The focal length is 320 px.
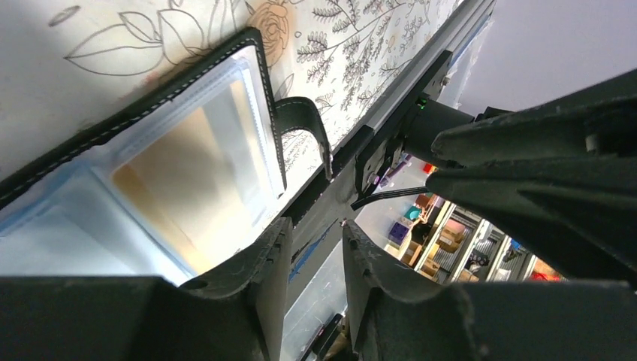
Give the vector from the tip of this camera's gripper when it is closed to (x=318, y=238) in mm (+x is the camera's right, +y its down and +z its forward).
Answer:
(1, 33, 154)

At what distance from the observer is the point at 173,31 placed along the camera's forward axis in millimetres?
98

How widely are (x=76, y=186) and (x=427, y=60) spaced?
0.325m

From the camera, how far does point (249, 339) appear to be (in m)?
0.062

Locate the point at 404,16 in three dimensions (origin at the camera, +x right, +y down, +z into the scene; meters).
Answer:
(0.063, -0.124, 0.239)

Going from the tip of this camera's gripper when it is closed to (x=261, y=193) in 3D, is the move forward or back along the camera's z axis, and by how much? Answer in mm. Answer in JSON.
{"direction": "forward", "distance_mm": 20}

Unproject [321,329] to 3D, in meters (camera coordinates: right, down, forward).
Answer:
(0.003, 0.251, 0.556)

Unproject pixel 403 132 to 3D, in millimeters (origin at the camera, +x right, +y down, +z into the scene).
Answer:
(86, -53, 333)

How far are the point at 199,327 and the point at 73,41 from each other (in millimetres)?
77

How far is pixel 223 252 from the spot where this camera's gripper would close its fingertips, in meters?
0.053

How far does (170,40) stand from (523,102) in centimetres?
65.2

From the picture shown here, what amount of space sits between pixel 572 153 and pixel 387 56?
15.8cm

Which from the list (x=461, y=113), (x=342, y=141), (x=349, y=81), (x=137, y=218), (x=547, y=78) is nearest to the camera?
(x=137, y=218)

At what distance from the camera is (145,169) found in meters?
0.102

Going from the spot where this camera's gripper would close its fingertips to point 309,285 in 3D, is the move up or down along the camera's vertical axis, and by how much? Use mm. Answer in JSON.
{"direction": "down", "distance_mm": 91}

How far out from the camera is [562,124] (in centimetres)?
11.6

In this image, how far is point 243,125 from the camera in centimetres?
12.9

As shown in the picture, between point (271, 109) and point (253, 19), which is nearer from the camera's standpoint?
point (253, 19)

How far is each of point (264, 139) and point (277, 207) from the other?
72 mm

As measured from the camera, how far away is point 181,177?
116 mm

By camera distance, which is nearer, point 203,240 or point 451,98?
point 203,240

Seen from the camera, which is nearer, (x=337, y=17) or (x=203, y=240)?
(x=203, y=240)

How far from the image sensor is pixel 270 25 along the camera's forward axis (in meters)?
0.130

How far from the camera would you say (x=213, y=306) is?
44 mm

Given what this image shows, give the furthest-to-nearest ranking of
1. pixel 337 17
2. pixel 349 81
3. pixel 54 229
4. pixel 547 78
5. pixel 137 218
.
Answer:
pixel 547 78 → pixel 349 81 → pixel 337 17 → pixel 137 218 → pixel 54 229

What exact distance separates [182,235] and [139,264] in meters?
0.018

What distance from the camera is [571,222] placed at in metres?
0.110
